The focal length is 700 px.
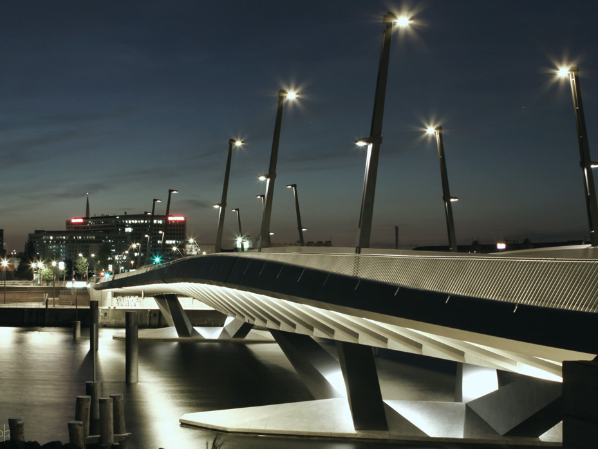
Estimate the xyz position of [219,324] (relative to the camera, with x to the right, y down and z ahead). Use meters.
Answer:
(-8.49, 10.70, 74.69)

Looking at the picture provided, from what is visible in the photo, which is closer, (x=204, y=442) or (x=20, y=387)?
(x=204, y=442)

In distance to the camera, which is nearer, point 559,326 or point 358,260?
point 559,326

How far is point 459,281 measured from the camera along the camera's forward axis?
13281mm

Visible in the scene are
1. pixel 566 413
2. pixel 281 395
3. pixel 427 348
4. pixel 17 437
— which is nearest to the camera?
pixel 566 413

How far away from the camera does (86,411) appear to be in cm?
1921

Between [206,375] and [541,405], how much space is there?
22.6 metres

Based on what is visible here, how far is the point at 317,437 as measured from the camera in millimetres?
22830

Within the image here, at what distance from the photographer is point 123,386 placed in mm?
36292

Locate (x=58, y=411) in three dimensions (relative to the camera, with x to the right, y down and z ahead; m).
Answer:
(-10.15, 7.91, 29.01)

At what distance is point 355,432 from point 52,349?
120ft

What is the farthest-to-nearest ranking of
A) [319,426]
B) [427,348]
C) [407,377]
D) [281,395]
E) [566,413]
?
[407,377]
[281,395]
[319,426]
[427,348]
[566,413]

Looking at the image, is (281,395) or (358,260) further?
(281,395)

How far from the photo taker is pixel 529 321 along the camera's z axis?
37.5ft

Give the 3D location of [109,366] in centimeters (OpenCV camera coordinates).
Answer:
(-1200, 899, 4383)

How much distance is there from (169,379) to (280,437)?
16.8 meters

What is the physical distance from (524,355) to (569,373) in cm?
599

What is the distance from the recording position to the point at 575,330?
420 inches

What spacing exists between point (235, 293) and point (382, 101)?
10919 millimetres

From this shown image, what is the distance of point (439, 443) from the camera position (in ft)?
73.0

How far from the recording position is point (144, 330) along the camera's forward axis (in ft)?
210

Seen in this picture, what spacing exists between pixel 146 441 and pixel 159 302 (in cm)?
3913

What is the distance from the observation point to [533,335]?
11.3m
